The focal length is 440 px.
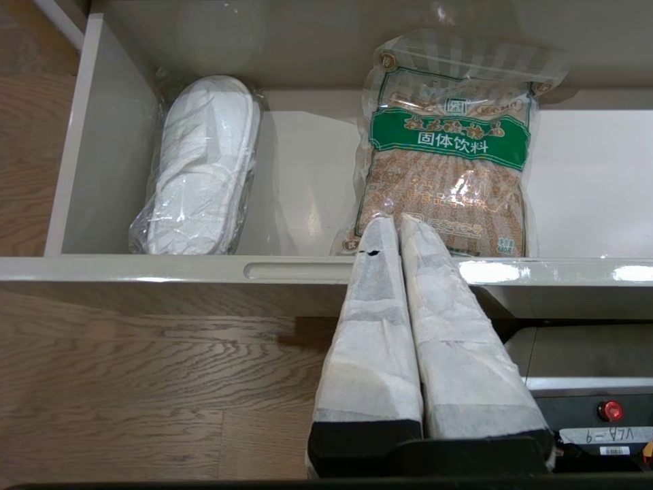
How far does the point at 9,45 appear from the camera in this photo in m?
1.166

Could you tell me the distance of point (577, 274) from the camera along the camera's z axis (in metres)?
0.287

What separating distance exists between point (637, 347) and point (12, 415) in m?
1.141

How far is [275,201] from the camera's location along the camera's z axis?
566 mm

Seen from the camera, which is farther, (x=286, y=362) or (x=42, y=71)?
(x=42, y=71)

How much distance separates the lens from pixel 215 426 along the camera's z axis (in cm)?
87.2

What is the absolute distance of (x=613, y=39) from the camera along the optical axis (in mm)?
471

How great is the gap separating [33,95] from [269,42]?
89.6cm

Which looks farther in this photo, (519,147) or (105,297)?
(519,147)

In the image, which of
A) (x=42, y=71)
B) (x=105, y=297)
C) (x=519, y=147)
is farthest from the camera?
(x=42, y=71)

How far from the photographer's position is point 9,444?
90.1 centimetres

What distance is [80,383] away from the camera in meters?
0.921

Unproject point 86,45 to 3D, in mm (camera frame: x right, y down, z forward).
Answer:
(-239, -199, 458)

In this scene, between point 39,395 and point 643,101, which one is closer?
point 643,101

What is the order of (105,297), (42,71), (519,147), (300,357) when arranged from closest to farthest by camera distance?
(105,297) → (519,147) → (300,357) → (42,71)

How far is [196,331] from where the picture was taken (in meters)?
0.928

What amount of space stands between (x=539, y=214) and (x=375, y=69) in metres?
0.271

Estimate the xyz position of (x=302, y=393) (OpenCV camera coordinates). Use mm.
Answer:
(-48, 295, 872)

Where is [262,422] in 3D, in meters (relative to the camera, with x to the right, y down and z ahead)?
(-0.126, 0.347, 0.865)

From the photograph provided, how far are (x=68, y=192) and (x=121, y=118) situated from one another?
117mm

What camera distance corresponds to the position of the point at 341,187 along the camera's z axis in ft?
1.845

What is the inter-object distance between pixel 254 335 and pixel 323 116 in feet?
1.642

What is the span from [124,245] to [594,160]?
0.582 metres
